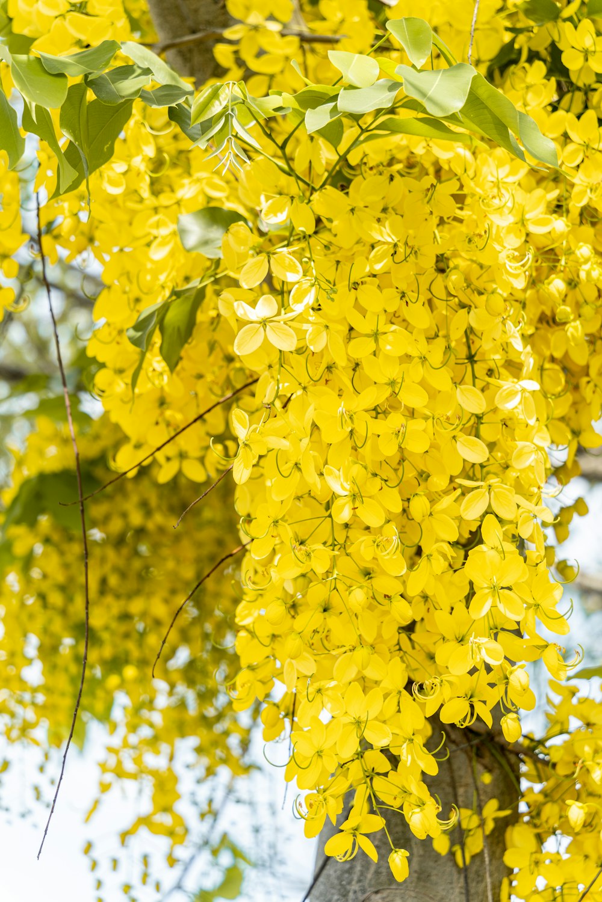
what depth is the small green leaflet at (x=418, y=130) at
Use centimeters. Answer: 90.5 cm
Need depth of the thin twig at (x=80, y=514) from the camera. Use centimeters. Answer: 106.2 cm
I'd like to know which is nearer the camera: the surface at (x=478, y=238) or the surface at (x=101, y=203). Answer: The surface at (x=478, y=238)
Depth to the surface at (x=129, y=157), please. Use centimeters. Answer: 110.1 cm
